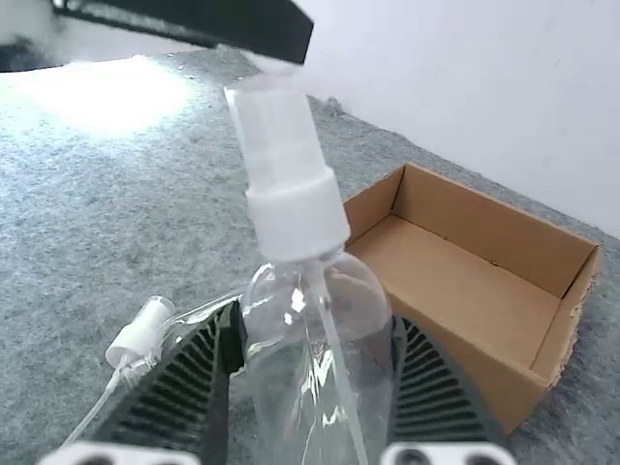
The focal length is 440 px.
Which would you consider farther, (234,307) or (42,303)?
(42,303)

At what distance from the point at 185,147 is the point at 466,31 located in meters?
0.341

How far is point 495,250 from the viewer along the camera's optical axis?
1.274 ft

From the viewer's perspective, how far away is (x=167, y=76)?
646 mm

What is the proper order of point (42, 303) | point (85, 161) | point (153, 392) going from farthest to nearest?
point (85, 161), point (42, 303), point (153, 392)

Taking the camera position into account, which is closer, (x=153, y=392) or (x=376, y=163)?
(x=153, y=392)

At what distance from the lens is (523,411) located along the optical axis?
0.788 ft

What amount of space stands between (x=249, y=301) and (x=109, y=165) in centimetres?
38.8

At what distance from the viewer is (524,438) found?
0.261 m

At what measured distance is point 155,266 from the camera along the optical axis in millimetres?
339

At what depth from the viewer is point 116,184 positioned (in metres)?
0.421

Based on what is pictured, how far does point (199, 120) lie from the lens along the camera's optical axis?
0.555m

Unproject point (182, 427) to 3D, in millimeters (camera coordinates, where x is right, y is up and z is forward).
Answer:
(-26, -37, 82)

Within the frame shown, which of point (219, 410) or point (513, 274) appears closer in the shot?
point (219, 410)

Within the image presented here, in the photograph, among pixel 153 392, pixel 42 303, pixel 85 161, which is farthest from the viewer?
pixel 85 161

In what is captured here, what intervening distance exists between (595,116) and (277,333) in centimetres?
45.8

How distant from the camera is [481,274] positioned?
38.3cm

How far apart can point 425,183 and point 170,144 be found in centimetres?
28.9

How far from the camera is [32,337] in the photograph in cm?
27.4

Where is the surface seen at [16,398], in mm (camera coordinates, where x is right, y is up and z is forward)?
(-169, -92, 243)

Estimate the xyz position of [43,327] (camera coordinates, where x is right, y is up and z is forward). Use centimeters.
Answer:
(-17.6, -6.1, 28.0)

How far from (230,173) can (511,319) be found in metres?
0.306

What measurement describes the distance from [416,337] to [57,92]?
613 millimetres
